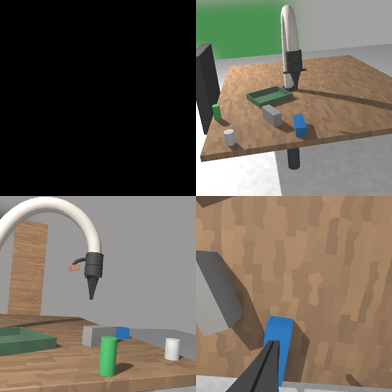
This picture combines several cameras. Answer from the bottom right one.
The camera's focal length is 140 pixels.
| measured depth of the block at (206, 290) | 20.3 cm |
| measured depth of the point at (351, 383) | 31.6 cm |
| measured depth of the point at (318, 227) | 23.2 cm |
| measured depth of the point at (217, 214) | 23.4 cm |
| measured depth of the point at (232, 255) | 25.0 cm |
